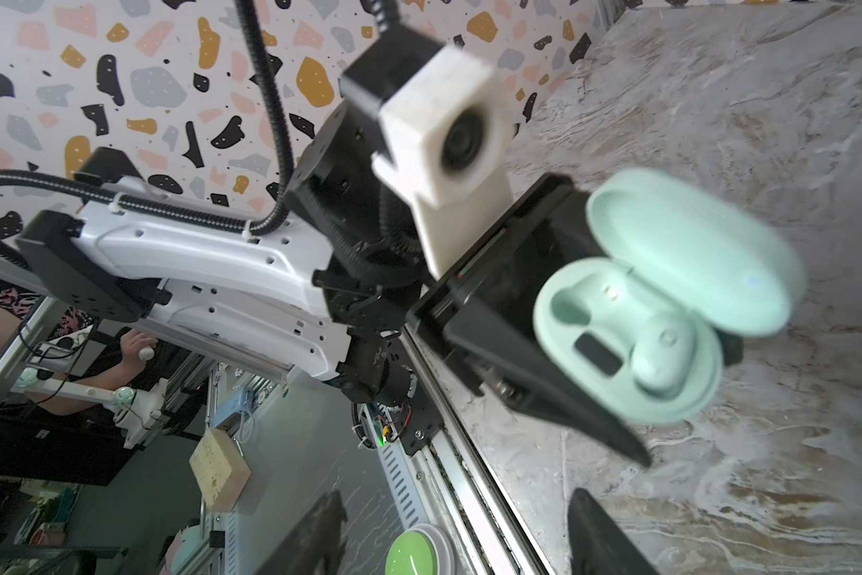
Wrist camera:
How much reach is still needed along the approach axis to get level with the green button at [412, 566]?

The green button at [412, 566]: 0.172 m.

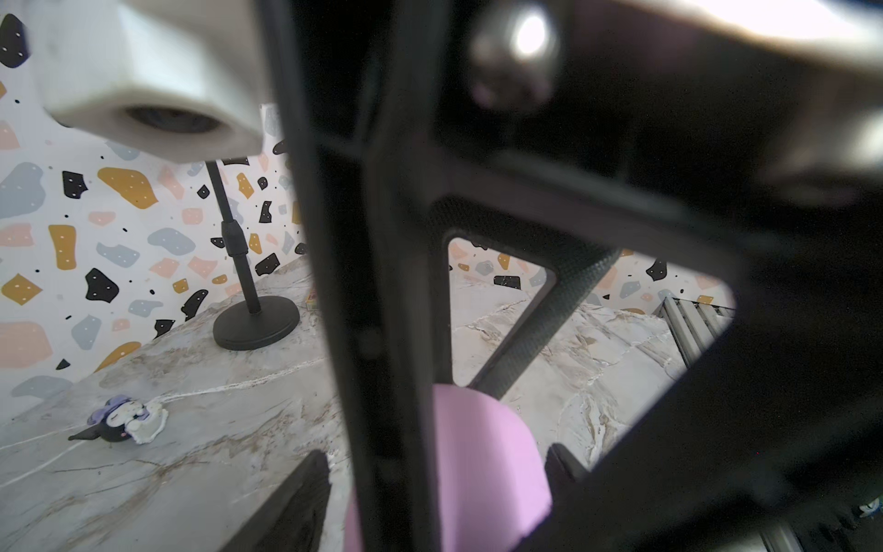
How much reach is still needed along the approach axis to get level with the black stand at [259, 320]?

The black stand at [259, 320]: 0.329 m.

